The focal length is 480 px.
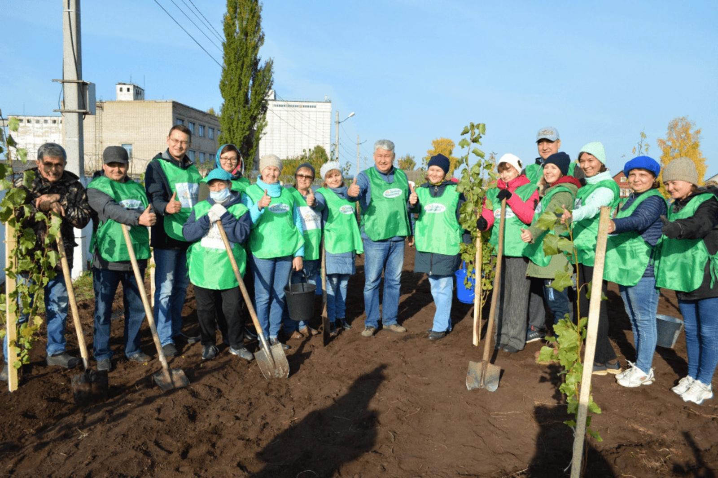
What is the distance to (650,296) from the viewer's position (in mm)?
3988

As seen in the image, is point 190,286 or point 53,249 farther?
point 190,286

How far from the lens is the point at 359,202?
5.72 metres

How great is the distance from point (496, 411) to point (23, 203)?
393 cm

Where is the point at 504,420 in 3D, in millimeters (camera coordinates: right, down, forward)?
(1080, 1343, 3582)

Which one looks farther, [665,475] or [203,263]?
[203,263]

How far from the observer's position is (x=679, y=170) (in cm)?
370

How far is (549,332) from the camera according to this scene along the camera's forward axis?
5.73 meters

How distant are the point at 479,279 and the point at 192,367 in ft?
9.64

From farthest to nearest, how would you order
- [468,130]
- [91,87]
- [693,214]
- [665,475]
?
[91,87] > [468,130] > [693,214] > [665,475]

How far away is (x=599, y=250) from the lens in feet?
8.15

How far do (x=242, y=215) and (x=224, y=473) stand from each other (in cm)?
226

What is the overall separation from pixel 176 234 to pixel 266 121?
66.5 ft

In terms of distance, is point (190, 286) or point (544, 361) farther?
point (190, 286)

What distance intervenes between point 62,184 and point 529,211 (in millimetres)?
4105

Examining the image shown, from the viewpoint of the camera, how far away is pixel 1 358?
4.51m

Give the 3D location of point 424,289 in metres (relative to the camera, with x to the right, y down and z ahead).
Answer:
(1.11, 0.86, 8.19)

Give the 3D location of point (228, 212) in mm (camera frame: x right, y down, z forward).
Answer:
(-1179, -237, 4367)

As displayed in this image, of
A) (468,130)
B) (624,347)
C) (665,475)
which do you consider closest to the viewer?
(665,475)

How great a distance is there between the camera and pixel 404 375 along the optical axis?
4.39 m

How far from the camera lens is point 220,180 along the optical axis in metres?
4.36

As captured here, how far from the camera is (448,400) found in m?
3.91

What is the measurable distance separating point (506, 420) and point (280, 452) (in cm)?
166
